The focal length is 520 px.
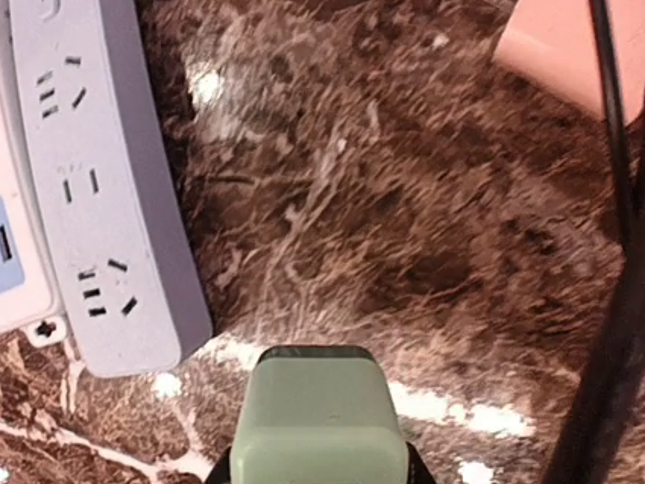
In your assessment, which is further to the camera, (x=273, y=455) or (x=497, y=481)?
(x=497, y=481)

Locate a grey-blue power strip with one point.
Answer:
[94,141]

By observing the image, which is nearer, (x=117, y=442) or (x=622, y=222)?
(x=622, y=222)

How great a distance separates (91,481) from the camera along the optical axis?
212 mm

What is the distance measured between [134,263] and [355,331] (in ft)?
0.242

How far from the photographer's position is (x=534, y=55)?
0.118m

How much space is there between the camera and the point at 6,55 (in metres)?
0.163

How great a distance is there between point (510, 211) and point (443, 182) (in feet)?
0.073

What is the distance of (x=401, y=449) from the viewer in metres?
0.071

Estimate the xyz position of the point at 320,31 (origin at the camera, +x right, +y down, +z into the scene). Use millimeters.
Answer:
(0, -67, 157)

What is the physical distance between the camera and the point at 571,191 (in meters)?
0.144

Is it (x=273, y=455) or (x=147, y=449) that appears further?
(x=147, y=449)

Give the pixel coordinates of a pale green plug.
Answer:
(307, 445)

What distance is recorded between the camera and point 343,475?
0.229 ft

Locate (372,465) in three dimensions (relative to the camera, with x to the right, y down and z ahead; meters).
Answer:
(0.007, 0.032, 0.070)

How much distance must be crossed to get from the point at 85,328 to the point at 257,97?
0.097m

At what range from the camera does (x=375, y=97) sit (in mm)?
156

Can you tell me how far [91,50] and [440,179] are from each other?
0.119m

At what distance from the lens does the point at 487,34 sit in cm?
14.4
